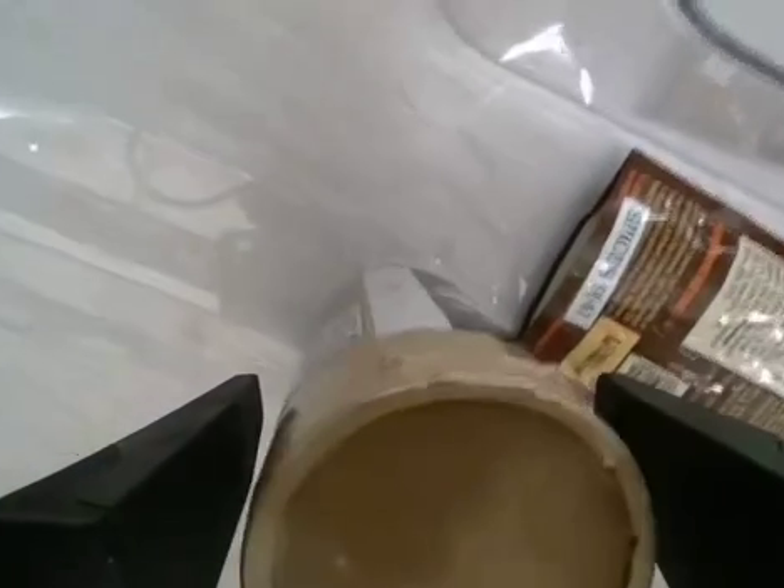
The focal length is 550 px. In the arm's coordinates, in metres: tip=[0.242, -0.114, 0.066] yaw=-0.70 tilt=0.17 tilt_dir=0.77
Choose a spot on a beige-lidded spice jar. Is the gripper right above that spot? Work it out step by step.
Beige-lidded spice jar: pixel (449, 488)
Going straight down, the gripper lands at: (431, 396)
Error right in the image ≈ 0.002 m
Error up in the image ≈ -0.014 m
Image right, in the arm's axes = (cos(yaw), sin(yaw)) = (cos(-0.70), sin(-0.70)) = (0.765, -0.644)
Image up, in the arm's axes = (-sin(yaw), cos(yaw)) = (0.644, 0.765)
Move = error right × image right + error up × image up = 0.002 × (0.765, -0.644) + (-0.014) × (0.644, 0.765) = (-0.007, -0.012) m
New position = tip + move = (0.242, -0.114) + (-0.007, -0.012) = (0.235, -0.126) m
Distance to move = √((-0.007)² + (-0.012)²) = 0.014 m
Lined up (within 0.02 m)? 0.014 < 0.02, so yes
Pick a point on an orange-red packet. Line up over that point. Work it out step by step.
Orange-red packet: pixel (709, 319)
Going straight down, the gripper lands at: (431, 396)
Error right in the image ≈ 0.102 m
Error up in the image ≈ 0.001 m
Image right, in the arm's axes = (cos(yaw), sin(yaw)) = (cos(-0.70), sin(-0.70)) = (0.765, -0.644)
Image up, in the arm's axes = (-sin(yaw), cos(yaw)) = (0.644, 0.765)
Move = error right × image right + error up × image up = 0.102 × (0.765, -0.644) + 0.001 × (0.644, 0.765) = (0.079, -0.065) m
New position = tip + move = (0.242, -0.114) + (0.079, -0.065) = (0.321, -0.179) m
Distance to move = √(0.079² + (-0.065)²) = 0.102 m
Lined up before moving (within 0.02 m)? 0.102 ≥ 0.02, so no
